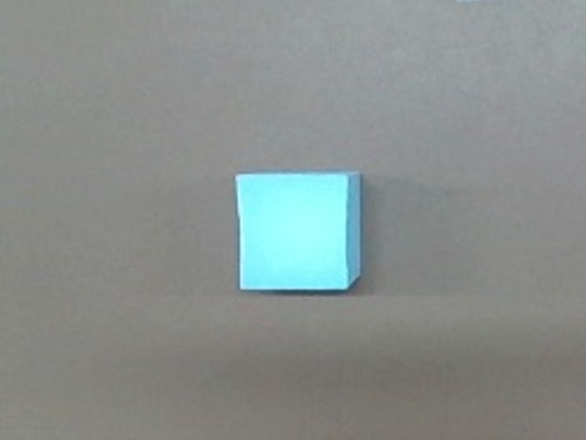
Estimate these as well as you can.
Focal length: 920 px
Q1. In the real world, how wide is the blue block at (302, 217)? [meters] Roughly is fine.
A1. 0.06 m

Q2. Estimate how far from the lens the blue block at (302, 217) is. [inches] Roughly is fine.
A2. 19 in

